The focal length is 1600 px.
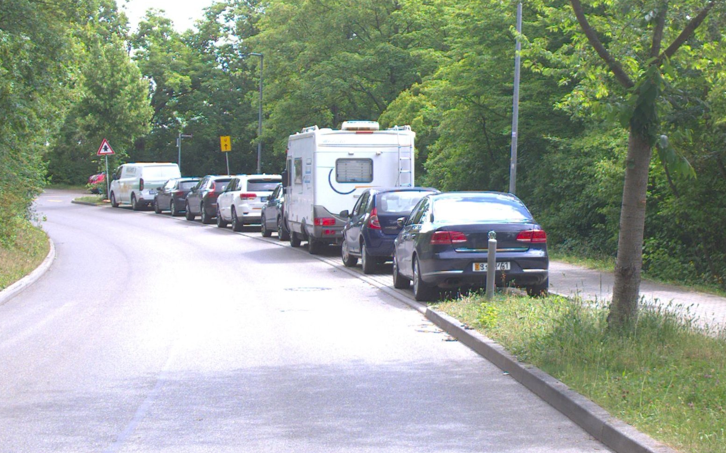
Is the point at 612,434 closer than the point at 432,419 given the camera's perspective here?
Yes

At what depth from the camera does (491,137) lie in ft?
141

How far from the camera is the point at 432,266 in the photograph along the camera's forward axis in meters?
21.5

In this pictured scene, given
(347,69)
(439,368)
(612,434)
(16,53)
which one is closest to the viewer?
(612,434)

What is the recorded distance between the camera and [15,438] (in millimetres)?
10098

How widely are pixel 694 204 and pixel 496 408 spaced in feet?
51.1

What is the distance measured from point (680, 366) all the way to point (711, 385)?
60 cm

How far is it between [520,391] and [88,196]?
65.0 meters

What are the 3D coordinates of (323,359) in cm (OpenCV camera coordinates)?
(-37, 124, 1491)

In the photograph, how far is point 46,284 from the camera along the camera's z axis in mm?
26802

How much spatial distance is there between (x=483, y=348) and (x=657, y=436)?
6509mm

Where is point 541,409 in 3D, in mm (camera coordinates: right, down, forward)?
(1276, 1301, 11452)

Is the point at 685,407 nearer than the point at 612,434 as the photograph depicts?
No

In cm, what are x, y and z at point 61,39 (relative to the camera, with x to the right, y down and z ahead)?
(-538, -332, 2854)

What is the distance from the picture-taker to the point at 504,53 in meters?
40.7

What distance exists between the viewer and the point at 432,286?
21.5 meters

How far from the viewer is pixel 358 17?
59447mm

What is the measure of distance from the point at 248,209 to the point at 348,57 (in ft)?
35.9

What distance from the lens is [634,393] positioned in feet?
34.5

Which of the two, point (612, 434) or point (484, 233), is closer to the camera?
point (612, 434)

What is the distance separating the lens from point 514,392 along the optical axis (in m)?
12.4

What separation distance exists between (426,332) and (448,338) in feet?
2.03

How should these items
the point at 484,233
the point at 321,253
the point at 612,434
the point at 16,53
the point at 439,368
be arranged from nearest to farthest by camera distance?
the point at 612,434 → the point at 439,368 → the point at 484,233 → the point at 16,53 → the point at 321,253
